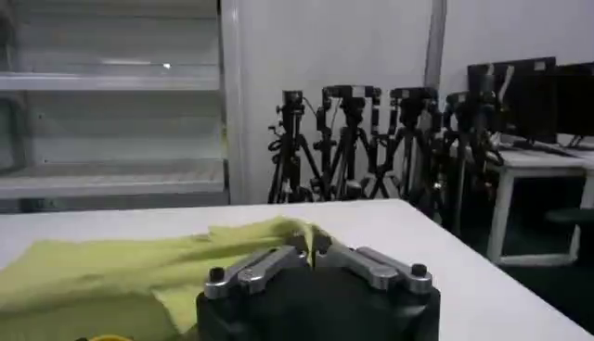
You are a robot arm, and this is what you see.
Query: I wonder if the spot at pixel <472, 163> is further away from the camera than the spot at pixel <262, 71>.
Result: No
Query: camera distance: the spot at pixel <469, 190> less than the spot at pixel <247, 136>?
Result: Yes
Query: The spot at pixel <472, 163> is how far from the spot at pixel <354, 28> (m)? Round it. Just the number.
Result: 0.9
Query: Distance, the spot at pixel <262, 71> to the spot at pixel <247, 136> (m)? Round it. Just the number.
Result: 0.4
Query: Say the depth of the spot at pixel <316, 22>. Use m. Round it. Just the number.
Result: 1.6
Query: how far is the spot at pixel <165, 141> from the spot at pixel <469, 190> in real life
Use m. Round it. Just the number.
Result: 1.4
